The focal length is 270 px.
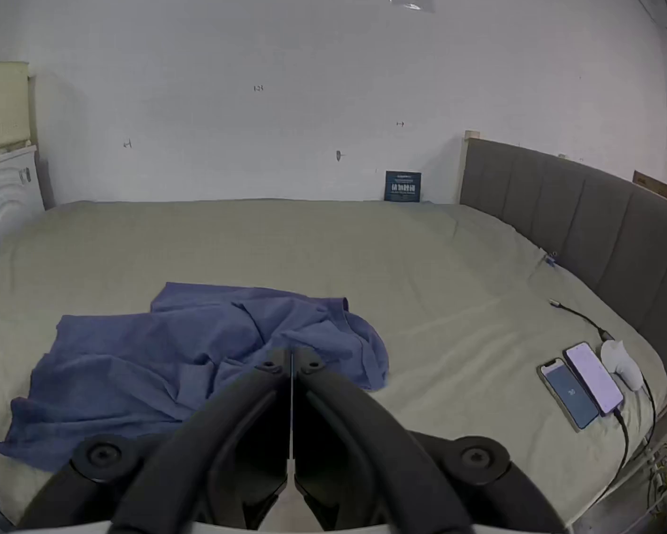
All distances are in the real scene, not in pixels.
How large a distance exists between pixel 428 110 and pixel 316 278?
3.149 ft

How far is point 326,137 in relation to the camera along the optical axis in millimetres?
1022

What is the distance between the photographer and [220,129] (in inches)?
36.81

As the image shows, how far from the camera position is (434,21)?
79.9 centimetres

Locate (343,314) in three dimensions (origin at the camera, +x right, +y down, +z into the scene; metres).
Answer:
(0.016, 0.075, 0.419)

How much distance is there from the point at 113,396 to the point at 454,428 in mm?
425

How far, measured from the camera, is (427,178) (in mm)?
1168

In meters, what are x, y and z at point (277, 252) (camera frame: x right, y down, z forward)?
(-0.137, -0.035, 0.646)

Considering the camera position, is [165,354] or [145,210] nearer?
[165,354]

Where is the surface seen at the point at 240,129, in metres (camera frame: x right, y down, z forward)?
(-0.372, -0.560, 0.951)

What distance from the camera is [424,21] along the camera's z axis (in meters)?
0.80

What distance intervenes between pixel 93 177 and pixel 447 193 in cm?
178.8

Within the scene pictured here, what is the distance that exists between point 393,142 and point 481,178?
409mm

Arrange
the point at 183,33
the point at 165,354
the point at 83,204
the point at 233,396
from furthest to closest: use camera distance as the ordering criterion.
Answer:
the point at 83,204 > the point at 183,33 > the point at 165,354 > the point at 233,396

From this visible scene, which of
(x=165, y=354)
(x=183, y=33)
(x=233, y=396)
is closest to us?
(x=233, y=396)

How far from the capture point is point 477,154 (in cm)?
98.1

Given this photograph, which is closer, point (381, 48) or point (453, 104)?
point (381, 48)

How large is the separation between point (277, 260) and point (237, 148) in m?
0.66

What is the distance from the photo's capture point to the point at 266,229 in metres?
0.77

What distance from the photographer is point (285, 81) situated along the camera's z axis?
882 mm

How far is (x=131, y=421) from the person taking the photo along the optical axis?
8.88 inches

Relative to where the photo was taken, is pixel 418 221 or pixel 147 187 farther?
pixel 147 187

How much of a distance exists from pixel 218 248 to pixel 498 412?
66.8cm
